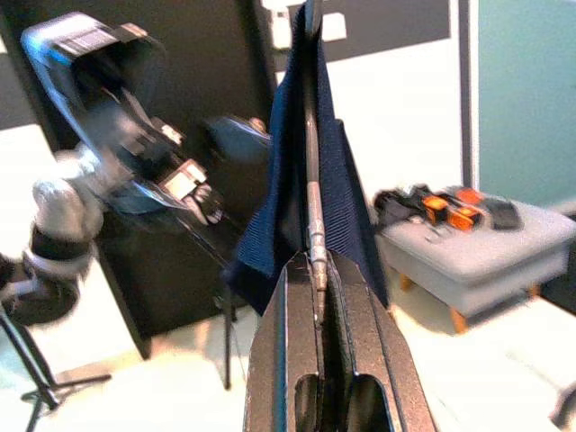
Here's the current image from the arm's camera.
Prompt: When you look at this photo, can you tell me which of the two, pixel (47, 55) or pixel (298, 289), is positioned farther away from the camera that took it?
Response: pixel (47, 55)

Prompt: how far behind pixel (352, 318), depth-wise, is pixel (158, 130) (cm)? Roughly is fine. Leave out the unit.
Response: 18

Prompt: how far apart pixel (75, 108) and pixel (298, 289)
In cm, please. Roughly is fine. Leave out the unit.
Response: 21

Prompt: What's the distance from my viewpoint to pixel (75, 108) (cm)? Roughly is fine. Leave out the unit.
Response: 23

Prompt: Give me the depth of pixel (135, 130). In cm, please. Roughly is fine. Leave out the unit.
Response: 24

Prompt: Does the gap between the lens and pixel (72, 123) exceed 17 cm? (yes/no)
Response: Yes

